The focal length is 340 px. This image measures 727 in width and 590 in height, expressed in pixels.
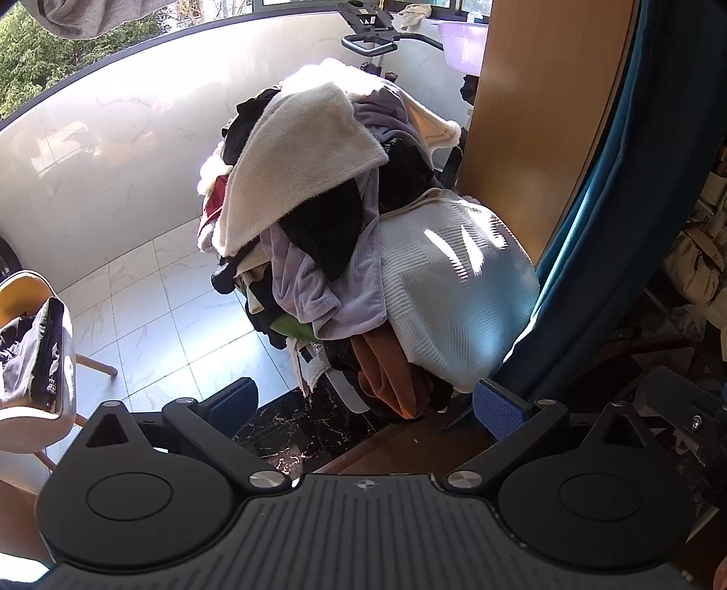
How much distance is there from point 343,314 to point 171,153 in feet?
4.841

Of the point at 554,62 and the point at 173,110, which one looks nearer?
the point at 554,62

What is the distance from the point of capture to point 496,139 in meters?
0.654

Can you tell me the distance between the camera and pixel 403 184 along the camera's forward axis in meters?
0.604

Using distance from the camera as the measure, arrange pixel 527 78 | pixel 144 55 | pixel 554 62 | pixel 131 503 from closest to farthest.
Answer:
pixel 131 503
pixel 554 62
pixel 527 78
pixel 144 55

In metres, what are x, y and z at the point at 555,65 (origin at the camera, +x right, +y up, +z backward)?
(0.349, 0.432, -0.431)

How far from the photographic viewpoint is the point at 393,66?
1.471 meters

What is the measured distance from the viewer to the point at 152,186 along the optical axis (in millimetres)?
1412

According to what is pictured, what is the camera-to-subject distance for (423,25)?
1.192m

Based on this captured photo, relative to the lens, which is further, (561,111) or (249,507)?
(561,111)

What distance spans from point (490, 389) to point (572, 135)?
0.604 m

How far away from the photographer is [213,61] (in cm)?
114.5

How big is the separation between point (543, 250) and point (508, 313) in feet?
0.977

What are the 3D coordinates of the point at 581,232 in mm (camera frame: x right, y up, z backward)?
(314, 100, -411)

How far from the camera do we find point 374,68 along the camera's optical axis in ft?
3.870

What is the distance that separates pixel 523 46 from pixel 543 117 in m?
0.153

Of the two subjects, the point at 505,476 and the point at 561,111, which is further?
the point at 561,111

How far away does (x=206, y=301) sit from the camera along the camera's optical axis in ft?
4.604

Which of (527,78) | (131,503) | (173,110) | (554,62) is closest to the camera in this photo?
(131,503)

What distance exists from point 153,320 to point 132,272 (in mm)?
424

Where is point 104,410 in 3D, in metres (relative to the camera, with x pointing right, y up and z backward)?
(-0.077, -0.033, -0.074)

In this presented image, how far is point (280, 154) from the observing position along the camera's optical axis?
536 millimetres

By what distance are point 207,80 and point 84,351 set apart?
1442 millimetres
